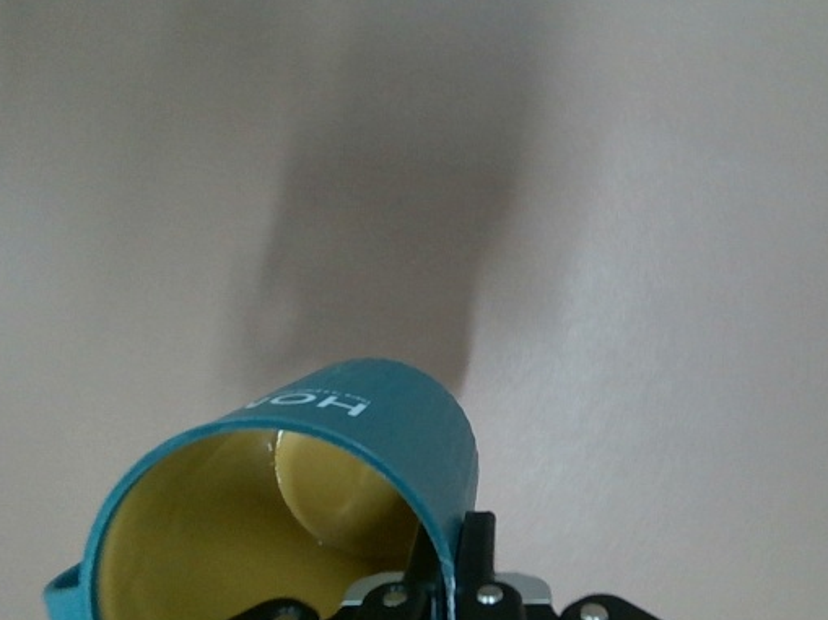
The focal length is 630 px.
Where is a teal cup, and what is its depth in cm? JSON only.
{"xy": [308, 493], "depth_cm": 21.9}
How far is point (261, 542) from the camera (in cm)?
19.6
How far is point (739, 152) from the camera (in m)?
0.282
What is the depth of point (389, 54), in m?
0.277
